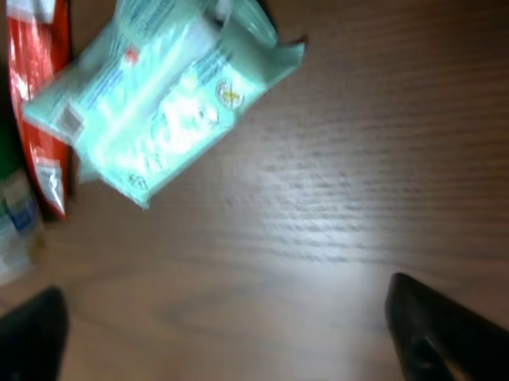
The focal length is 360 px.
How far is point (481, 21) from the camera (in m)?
0.131
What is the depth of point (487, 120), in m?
0.145
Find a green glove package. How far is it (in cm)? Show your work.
Position in the image: (185, 58)
Edge pixels: (109, 24), (219, 139)
Size in pixels = sqrt((219 - 109)^2 + (139 - 24)^2) = 159 px
Physical size: about 6.6 cm
Distance from the camera = focal length * physical size / size in pixels = 360 * 6.6 / 159 = 14.9 cm
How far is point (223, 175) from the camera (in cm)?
19.5
